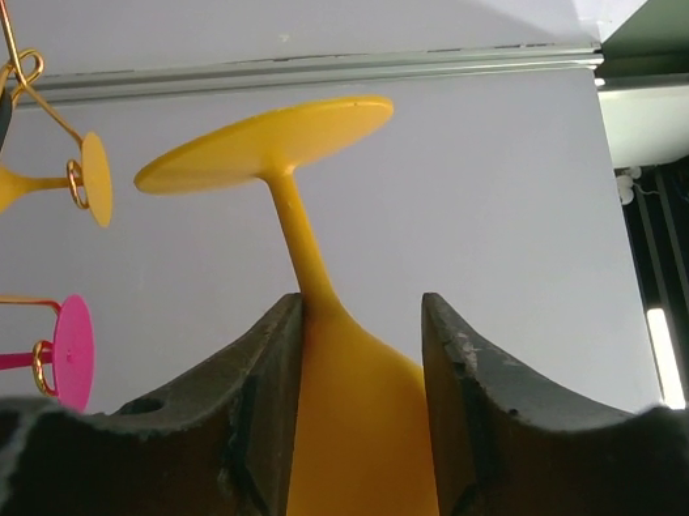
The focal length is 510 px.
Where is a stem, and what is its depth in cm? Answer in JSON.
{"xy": [313, 278], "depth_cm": 14.2}
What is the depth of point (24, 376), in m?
0.62
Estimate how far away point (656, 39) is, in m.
1.09
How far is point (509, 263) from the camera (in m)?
0.73
